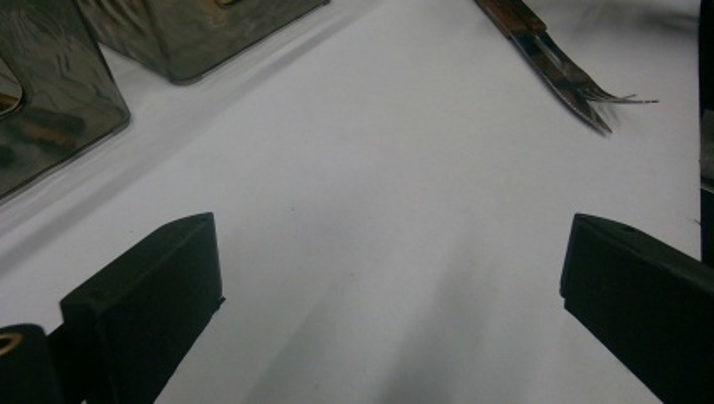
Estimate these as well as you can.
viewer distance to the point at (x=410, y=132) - 0.199 m.
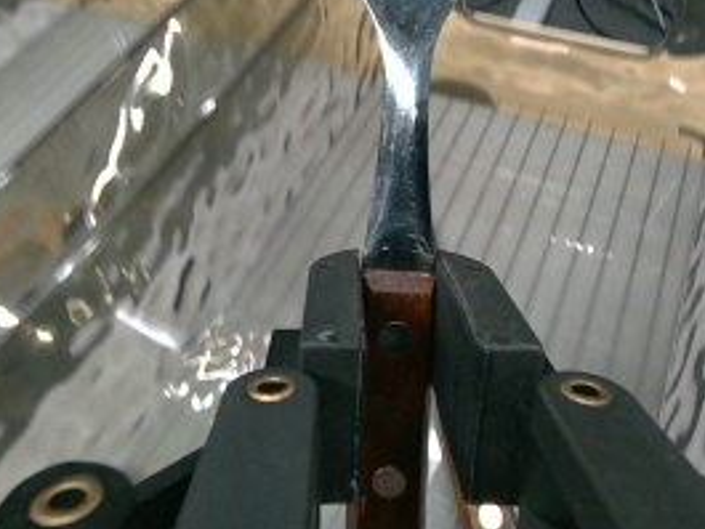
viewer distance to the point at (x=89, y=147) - 0.174 m.
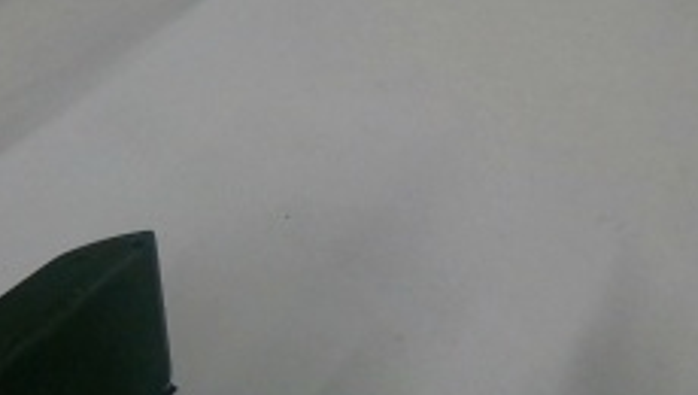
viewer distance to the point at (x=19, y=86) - 0.181 m.
